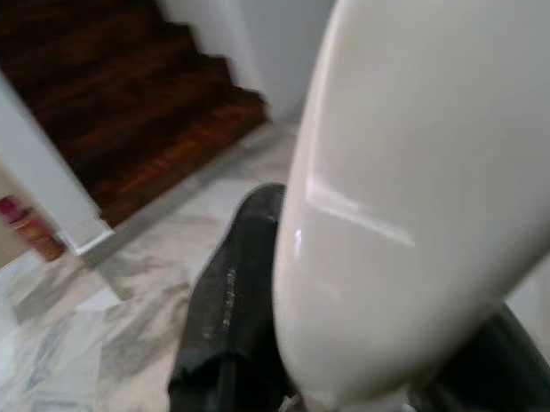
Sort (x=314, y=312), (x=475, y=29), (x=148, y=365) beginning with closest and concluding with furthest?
1. (x=475, y=29)
2. (x=314, y=312)
3. (x=148, y=365)

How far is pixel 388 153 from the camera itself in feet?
0.22

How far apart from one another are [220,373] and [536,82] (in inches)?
3.03

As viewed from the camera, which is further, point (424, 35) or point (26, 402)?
point (26, 402)

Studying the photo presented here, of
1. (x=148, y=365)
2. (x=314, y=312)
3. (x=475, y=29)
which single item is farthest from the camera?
(x=148, y=365)

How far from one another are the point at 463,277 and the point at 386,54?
4.3 centimetres

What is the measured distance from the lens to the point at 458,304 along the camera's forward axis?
6.9 centimetres

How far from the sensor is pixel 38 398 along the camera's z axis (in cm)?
98.6

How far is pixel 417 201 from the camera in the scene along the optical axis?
0.07 meters

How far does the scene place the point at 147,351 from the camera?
1.00 meters

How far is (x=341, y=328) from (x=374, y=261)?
15mm

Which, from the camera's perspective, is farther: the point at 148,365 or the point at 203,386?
the point at 148,365

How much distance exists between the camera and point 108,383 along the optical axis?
37.91 inches

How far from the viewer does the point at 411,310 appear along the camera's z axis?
70mm

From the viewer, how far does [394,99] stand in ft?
0.21

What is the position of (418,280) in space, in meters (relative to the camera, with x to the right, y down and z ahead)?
(0.027, 0.014, 0.069)

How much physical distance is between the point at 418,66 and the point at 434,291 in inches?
1.62

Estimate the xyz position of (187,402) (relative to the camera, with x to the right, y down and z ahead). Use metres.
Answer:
(-0.018, 0.040, 0.073)

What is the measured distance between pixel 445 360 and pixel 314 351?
0.097ft

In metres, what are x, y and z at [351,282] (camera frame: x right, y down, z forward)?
(0.015, 0.015, 0.073)

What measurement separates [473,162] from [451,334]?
0.112 feet

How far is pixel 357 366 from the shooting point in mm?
75

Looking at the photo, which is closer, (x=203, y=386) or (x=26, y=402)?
(x=203, y=386)
